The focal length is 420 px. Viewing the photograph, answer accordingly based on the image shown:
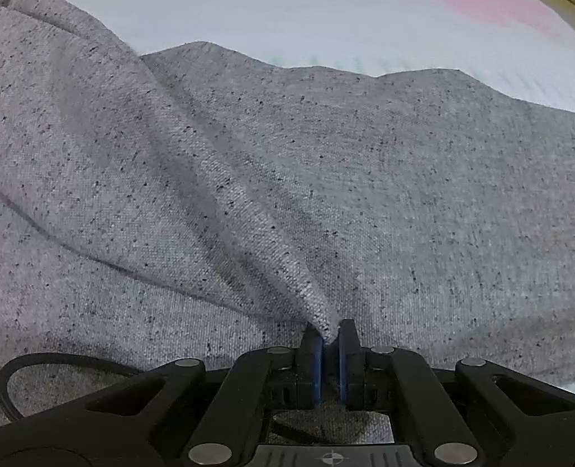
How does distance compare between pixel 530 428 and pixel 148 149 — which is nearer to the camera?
pixel 530 428

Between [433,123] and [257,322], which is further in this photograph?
[433,123]

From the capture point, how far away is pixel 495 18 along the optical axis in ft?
1.315

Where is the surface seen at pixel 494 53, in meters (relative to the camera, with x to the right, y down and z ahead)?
(0.194, -0.175, 0.339)

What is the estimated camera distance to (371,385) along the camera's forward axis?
3.79 inches

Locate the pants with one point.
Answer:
(236, 176)

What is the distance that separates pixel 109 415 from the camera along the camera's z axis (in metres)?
0.067

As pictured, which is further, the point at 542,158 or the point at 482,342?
the point at 542,158

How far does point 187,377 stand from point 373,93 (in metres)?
0.212

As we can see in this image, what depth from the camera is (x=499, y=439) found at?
0.204 ft

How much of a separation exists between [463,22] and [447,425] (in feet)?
1.447

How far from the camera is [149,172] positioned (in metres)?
0.173

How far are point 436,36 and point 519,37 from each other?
0.119 meters

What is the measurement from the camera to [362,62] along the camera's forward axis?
30.8 centimetres

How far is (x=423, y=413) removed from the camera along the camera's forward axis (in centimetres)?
6.9

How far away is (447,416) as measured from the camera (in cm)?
6.7

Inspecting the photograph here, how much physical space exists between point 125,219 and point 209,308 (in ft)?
0.169

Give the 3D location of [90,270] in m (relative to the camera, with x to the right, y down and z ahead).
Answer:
(-0.087, 0.016, 0.168)
